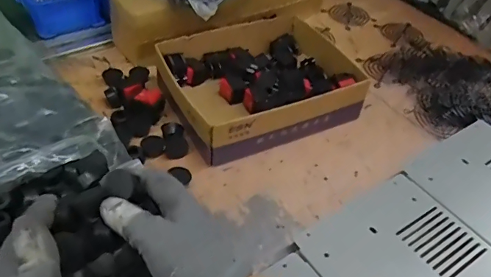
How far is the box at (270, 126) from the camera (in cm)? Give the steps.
Edges: (179, 118), (353, 62)
Physical size ~ 21.9 cm
Apparent size = sqrt((353 - 179)**2 + (118 - 62)**2) = 183 px
Focal length ~ 440 px
Distance = focal length * physical size / apparent size = 440 * 21.9 / 183 = 52.7 cm
